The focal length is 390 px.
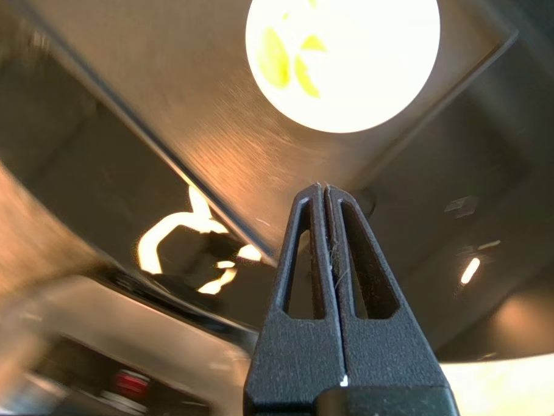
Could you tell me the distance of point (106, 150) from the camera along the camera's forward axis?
1.053ft

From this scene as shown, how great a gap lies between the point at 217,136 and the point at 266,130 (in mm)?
39

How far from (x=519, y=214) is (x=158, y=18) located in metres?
0.318

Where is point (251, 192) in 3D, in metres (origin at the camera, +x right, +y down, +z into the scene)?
(-0.020, -0.013, 0.316)

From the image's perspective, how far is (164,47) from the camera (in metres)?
0.302

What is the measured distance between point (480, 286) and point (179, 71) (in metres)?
0.295

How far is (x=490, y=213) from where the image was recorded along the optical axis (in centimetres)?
30.3

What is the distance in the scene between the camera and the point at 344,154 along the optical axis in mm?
304

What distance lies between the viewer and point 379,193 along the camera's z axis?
1.006ft

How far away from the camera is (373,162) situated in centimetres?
30.2

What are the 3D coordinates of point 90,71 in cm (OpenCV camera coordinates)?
(-14.5, -10.6, 31.1)

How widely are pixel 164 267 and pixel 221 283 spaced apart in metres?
0.050

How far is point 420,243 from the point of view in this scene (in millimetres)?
312

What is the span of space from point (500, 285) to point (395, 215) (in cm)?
10.5

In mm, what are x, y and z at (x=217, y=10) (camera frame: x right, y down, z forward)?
(-44, -148, 295)

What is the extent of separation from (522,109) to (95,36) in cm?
33.1

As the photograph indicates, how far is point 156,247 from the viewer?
332 mm

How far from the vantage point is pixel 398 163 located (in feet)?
0.989
